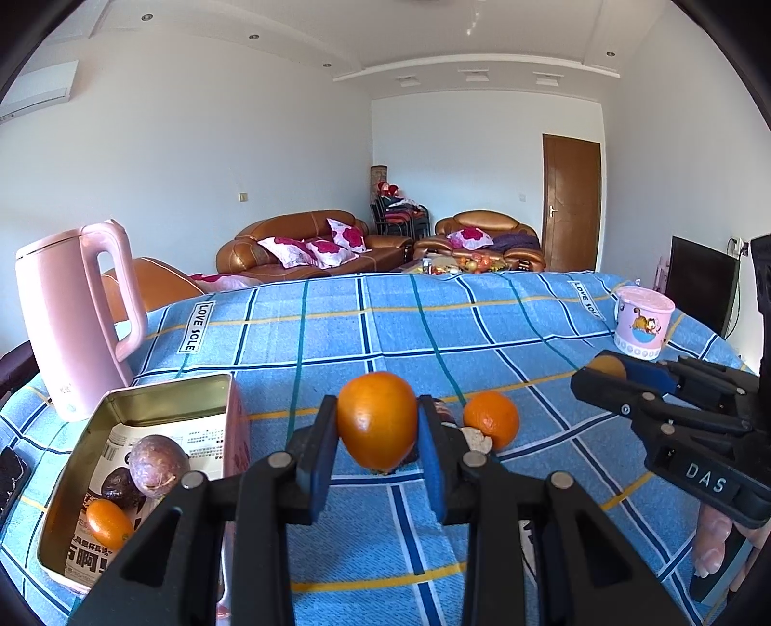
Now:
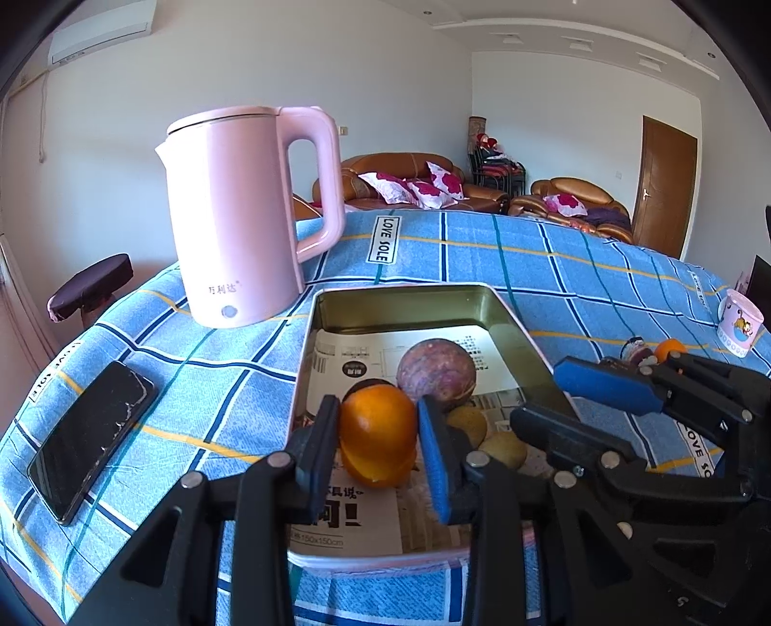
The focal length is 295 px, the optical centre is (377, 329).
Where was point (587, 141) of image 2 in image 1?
[487, 172]
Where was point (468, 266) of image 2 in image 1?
[263, 344]
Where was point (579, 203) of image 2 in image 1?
[484, 234]
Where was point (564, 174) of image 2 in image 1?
[467, 208]
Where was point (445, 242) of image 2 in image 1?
[248, 321]
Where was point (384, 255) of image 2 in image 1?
[193, 344]
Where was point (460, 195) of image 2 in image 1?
[363, 248]
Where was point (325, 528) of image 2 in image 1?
[88, 571]
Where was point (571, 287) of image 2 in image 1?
[378, 345]
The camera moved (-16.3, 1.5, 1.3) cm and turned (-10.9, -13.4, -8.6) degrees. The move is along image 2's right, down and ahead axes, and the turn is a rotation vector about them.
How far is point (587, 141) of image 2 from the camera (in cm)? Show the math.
In image 1: (487, 172)
Lens distortion: too large to triangulate
Estimated depth ≈ 252.5 cm
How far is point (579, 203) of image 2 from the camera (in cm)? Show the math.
In image 1: (484, 234)
Lens distortion: too large to triangulate
Estimated depth ≈ 252.9 cm
